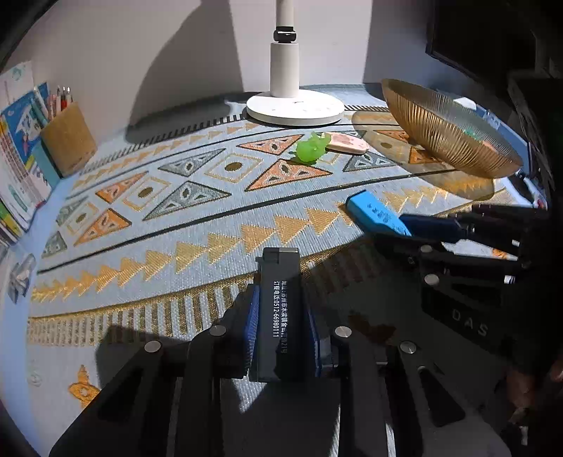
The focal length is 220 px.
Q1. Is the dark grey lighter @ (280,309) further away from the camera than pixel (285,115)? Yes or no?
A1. no

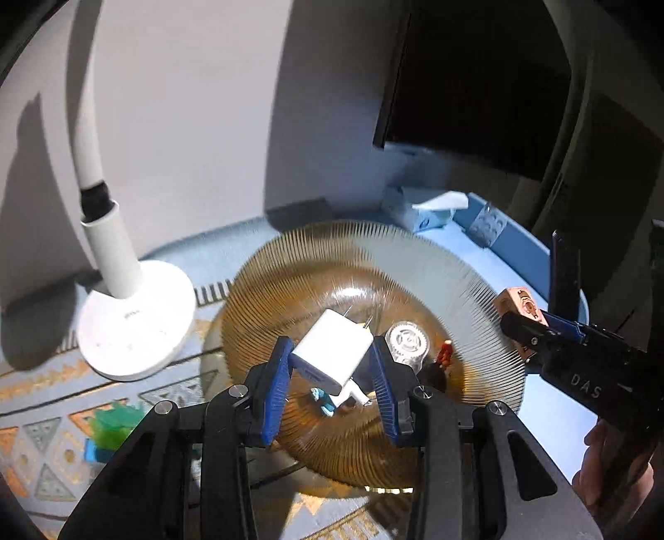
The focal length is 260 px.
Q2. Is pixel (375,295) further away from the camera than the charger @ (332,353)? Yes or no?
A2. yes

